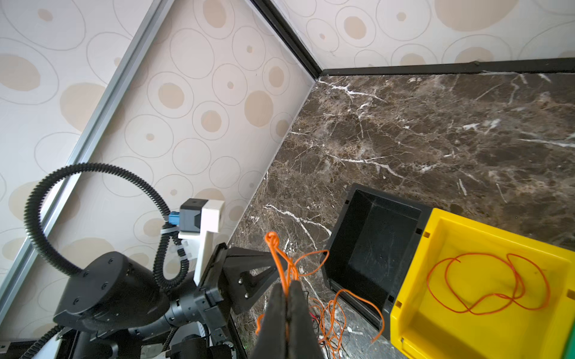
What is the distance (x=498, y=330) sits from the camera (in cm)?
24.0

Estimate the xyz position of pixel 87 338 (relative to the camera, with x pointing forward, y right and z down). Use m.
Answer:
(0.216, -0.212, 0.158)

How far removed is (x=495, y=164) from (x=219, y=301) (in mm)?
415

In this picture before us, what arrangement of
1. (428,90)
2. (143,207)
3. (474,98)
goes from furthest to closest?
(143,207) → (428,90) → (474,98)

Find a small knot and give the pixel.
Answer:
(272,239)

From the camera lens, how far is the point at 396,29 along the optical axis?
416 millimetres

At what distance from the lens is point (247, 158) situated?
69.1cm

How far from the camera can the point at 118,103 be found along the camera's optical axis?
0.440 metres

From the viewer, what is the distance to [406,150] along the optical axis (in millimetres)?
388

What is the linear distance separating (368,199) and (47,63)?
65.8 cm

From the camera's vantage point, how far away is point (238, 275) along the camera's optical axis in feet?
0.817

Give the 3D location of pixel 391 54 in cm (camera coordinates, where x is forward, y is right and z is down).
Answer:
(47.8, 24.9, -27.9)

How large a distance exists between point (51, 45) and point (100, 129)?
0.153m

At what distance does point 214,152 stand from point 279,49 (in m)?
0.366

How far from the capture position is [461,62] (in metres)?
0.394

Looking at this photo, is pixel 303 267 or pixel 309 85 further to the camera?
pixel 309 85

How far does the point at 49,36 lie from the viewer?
1.232ft

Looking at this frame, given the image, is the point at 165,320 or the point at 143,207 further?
the point at 143,207
